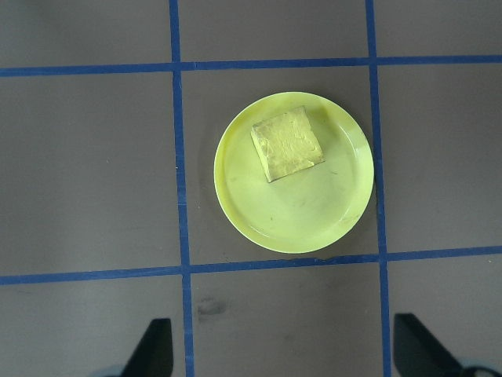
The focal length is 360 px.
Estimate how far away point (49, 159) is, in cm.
41.3
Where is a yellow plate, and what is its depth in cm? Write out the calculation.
Location: (300, 212)
Edges: (293, 92), (293, 252)
Size in the image = 252 - 92 = 160 px
Physical size ≈ 18.4 cm
Distance = focal length · physical size / size in the image = 360 · 18.4 / 160 = 41.4 cm
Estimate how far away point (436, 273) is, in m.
0.442
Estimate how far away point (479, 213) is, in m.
0.445
